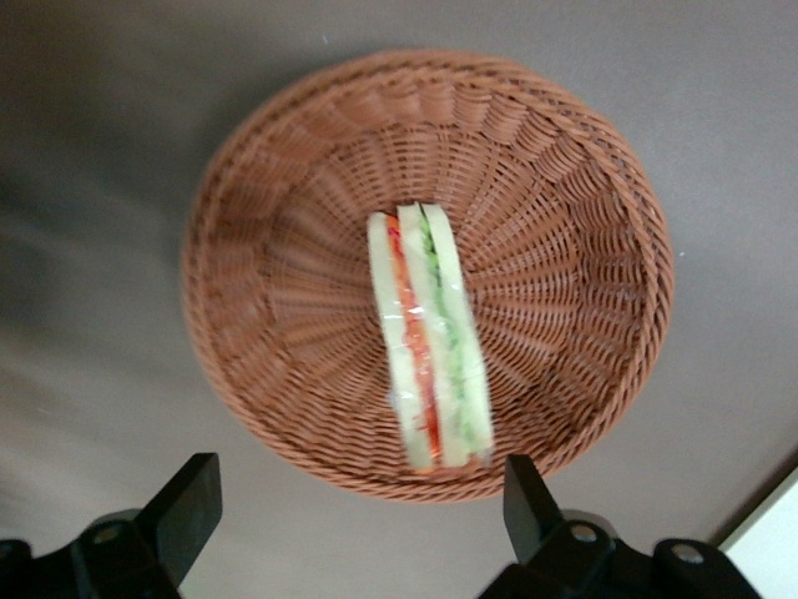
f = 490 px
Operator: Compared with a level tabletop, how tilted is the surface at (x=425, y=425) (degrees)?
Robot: 27
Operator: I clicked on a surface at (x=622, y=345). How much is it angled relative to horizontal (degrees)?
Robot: 65
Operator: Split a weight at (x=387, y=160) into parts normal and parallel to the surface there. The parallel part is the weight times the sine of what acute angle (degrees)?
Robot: 10
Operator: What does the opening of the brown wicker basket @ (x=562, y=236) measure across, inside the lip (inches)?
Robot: 10.6
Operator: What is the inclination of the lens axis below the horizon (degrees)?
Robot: 67
